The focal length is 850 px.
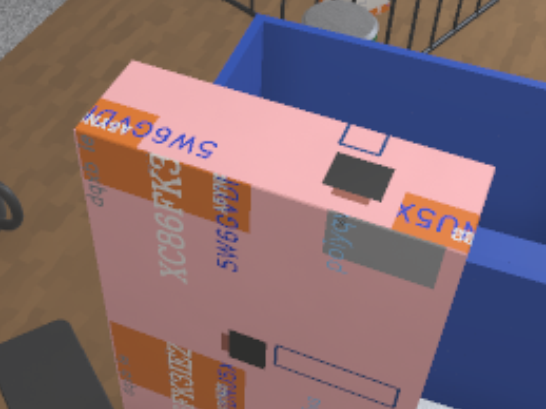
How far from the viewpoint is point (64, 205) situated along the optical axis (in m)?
0.784

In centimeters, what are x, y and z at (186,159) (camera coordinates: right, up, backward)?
(-4.1, 2.1, -40.5)

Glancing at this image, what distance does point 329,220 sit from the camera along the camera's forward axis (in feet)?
1.283

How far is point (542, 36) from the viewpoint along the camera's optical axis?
992mm

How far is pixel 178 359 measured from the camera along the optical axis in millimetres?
537

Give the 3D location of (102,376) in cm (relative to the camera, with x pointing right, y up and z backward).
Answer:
(-13.3, -13.5, -66.4)

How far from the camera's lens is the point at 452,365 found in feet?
2.020

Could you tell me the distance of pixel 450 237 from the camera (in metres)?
0.379

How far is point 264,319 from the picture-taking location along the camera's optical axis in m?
0.468

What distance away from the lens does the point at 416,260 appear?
387 mm

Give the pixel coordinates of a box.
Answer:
(273, 277)
